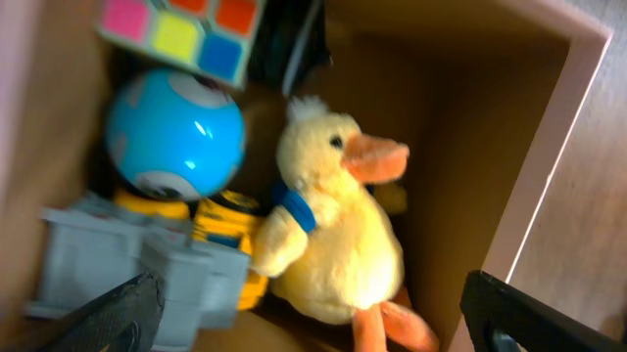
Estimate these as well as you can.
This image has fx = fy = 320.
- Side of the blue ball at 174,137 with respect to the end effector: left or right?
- My answer: left.
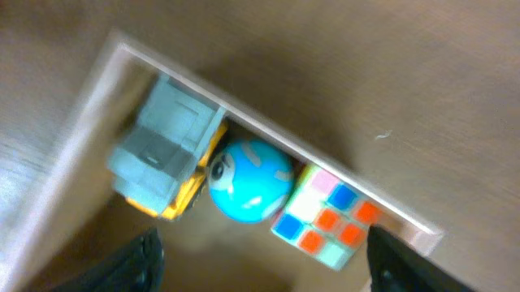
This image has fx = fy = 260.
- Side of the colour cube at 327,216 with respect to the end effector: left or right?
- My answer: right.
